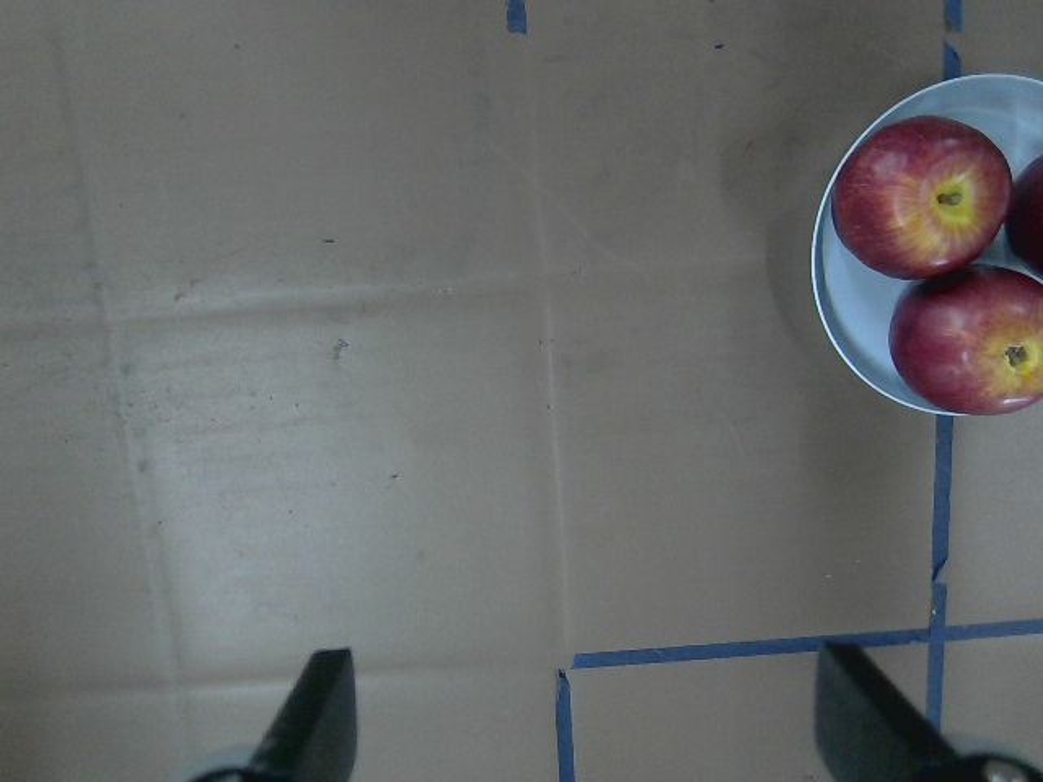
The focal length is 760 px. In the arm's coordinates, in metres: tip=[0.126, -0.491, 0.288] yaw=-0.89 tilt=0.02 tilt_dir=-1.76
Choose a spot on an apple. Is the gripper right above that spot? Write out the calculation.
Apple: at (921, 194)
Where the gripper would land: (544, 434)
Offset right in the picture ≈ 0.178 m
Offset up in the picture ≈ 0.122 m
Picture right, in the arm's axes = (cos(yaw), sin(yaw)) = (cos(-0.89), sin(-0.89)) = (0.629, -0.777)
Picture up, in the arm's axes = (-sin(yaw), cos(yaw)) = (0.777, 0.629)
Move = offset right · picture right + offset up · picture up = 0.178 · (0.629, -0.777) + 0.122 · (0.777, 0.629) = (0.207, -0.062) m
Target = tip + move = (0.126, -0.491) + (0.207, -0.062) = (0.333, -0.553) m
Distance to move = √(0.207² + (-0.062)²) = 0.216 m
Lined up (within 0.02 m)? 0.216 ≥ 0.02, so no
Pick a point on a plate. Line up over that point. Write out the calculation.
Plate: at (856, 297)
Where the gripper would land: (544, 434)
Offset right in the picture ≈ 0.176 m
Offset up in the picture ≈ 0.075 m
Picture right, in the arm's axes = (cos(yaw), sin(yaw)) = (cos(-0.89), sin(-0.89)) = (0.629, -0.777)
Picture up, in the arm's axes = (-sin(yaw), cos(yaw)) = (0.777, 0.629)
Move = offset right · picture right + offset up · picture up = 0.176 · (0.629, -0.777) + 0.075 · (0.777, 0.629) = (0.169, -0.090) m
Target = tip + move = (0.126, -0.491) + (0.169, -0.090) = (0.295, -0.581) m
Distance to move = √(0.169² + (-0.090)²) = 0.191 m
Lined up before the move (within 0.02 m)? 0.191 ≥ 0.02, so no
